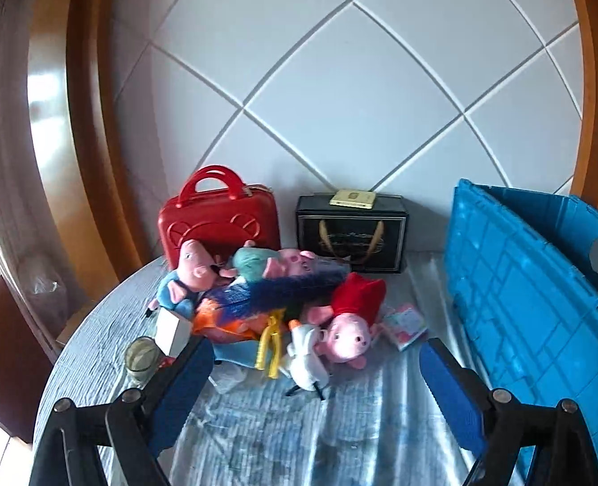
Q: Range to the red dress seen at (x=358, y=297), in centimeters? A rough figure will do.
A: Somewhere near 49 cm.
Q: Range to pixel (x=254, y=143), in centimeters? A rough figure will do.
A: Somewhere near 72 cm.
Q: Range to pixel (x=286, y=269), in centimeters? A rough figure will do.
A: Somewhere near 58 cm.
